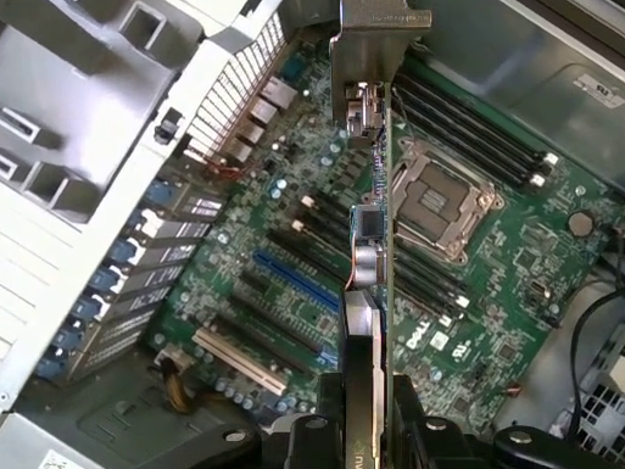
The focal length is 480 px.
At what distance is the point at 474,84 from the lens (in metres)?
0.384

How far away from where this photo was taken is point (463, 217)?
1.278ft

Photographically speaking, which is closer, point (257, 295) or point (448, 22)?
point (448, 22)

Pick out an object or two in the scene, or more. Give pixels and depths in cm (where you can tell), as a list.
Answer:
- silver bracket [385,17]: 13.7 cm
- gpu [369,297]

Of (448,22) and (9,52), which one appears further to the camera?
(9,52)

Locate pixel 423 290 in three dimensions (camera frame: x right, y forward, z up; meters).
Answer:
(0.091, 0.393, -0.046)

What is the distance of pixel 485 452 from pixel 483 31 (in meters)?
0.274

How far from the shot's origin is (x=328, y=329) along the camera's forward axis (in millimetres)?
399

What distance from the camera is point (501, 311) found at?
1.290 ft

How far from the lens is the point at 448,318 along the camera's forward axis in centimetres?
39.3

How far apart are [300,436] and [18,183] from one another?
420 mm

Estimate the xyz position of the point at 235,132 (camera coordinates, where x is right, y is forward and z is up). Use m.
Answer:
(-0.060, 0.379, 0.080)

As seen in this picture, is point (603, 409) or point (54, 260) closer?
point (603, 409)

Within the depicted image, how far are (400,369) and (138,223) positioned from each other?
0.782 feet

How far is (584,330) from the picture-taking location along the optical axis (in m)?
0.398

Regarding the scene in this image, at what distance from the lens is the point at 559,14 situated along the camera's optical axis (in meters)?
0.243

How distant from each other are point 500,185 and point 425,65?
0.117 meters

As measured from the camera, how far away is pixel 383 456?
0.436ft
